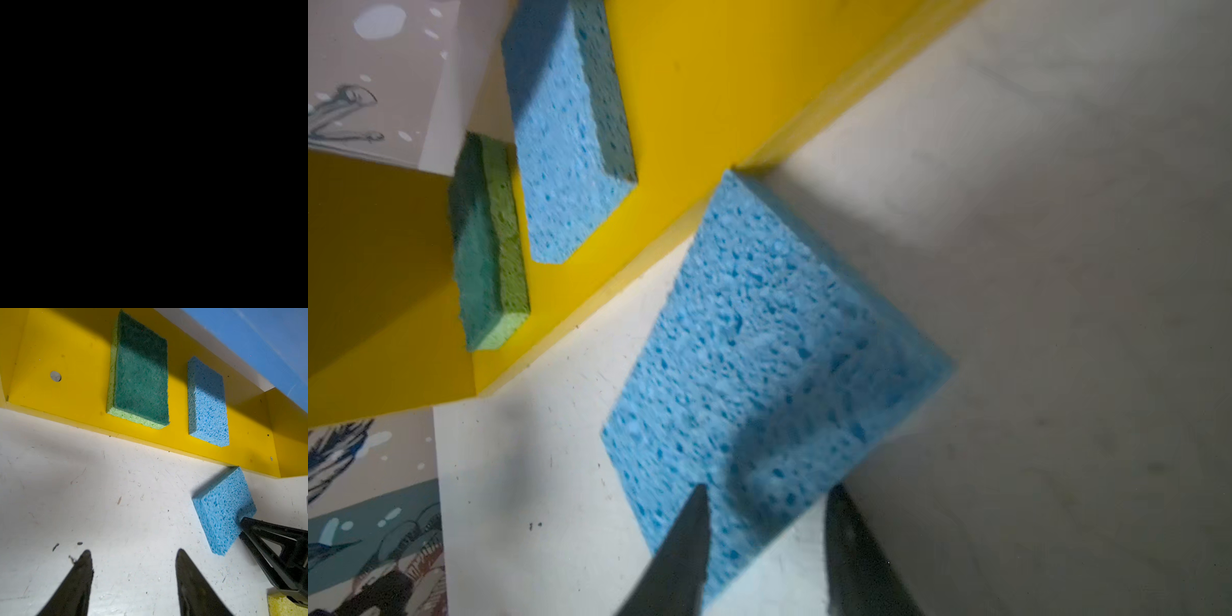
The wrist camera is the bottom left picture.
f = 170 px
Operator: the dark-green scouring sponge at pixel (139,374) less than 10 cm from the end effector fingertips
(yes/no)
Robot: no
